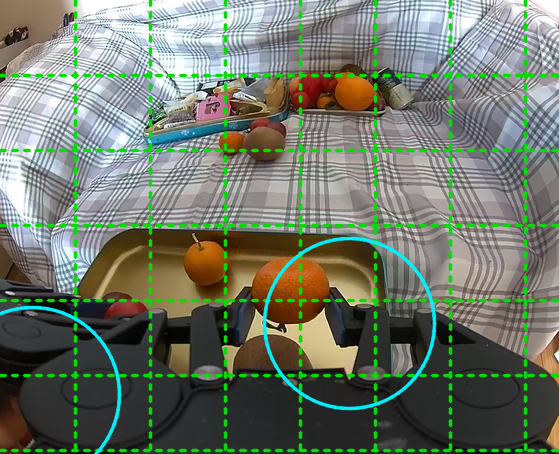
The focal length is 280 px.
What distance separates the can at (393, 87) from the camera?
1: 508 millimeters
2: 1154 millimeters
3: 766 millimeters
1
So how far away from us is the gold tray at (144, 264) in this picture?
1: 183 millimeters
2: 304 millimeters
2
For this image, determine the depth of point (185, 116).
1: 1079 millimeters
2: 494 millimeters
2
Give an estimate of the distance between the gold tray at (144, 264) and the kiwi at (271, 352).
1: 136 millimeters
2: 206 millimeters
2
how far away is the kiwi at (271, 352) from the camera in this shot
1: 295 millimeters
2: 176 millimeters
2
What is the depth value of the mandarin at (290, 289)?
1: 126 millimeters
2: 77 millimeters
1
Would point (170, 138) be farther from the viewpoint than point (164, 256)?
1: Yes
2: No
1
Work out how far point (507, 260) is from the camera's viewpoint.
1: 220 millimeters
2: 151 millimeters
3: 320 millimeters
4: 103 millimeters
1
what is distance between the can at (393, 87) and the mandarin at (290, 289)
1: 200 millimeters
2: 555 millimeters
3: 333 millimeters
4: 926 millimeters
2
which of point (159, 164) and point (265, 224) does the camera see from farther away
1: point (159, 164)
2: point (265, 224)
1
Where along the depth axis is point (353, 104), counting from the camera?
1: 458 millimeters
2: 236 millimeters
1
